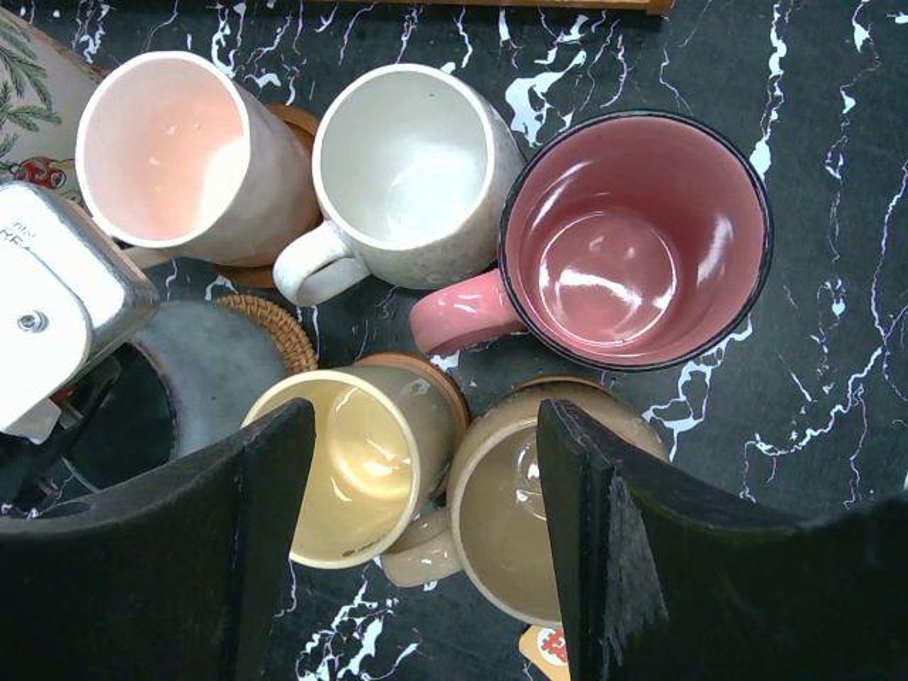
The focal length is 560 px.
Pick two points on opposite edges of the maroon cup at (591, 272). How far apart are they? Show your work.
Physical span: about 8.2 cm
Edge pixels: (584, 364), (605, 115)
Span in the image = sqrt((605 - 584)^2 + (364 - 115)^2) = 250 px
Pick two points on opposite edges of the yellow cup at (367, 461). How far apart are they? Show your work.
Physical span: about 7.2 cm
Edge pixels: (335, 369), (396, 540)
Span in the image = sqrt((396 - 335)^2 + (540 - 369)^2) = 182 px
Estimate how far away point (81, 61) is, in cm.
28.3
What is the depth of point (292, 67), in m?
0.337
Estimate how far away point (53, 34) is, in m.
0.368
